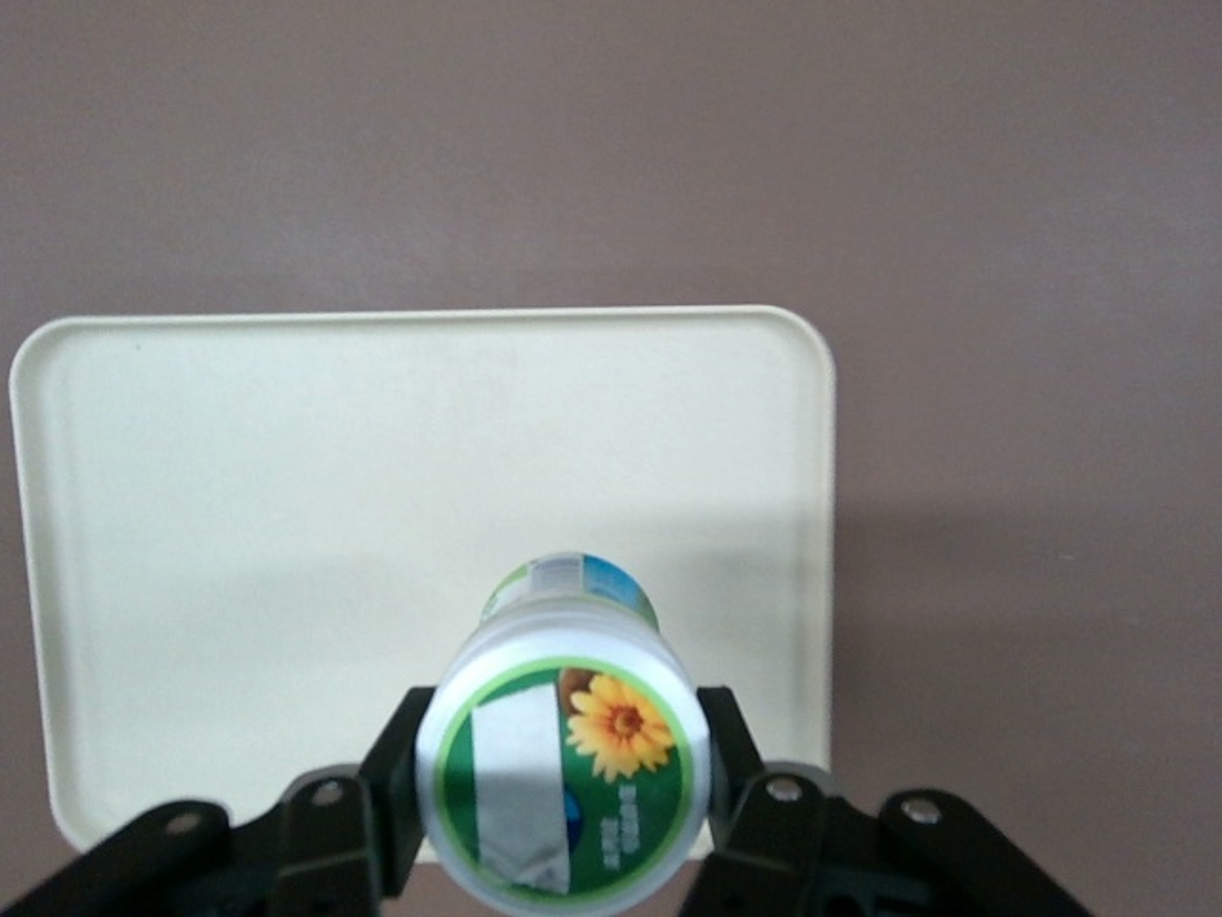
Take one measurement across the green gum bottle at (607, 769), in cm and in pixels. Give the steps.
Real span ~ 5.3 cm
Endpoints: (446, 672), (702, 826)
Apparent span = sqrt((702 - 446)**2 + (826 - 672)**2) = 299 px
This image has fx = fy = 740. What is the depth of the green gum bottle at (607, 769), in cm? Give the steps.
Depth = focal length * real span / apparent span = 740 * 5.3 / 299 = 13.1 cm
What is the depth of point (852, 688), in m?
0.364
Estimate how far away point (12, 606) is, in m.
0.360
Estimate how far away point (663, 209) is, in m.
0.341
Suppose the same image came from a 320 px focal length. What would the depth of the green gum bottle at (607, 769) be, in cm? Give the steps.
Depth = focal length * real span / apparent span = 320 * 5.3 / 299 = 5.7 cm
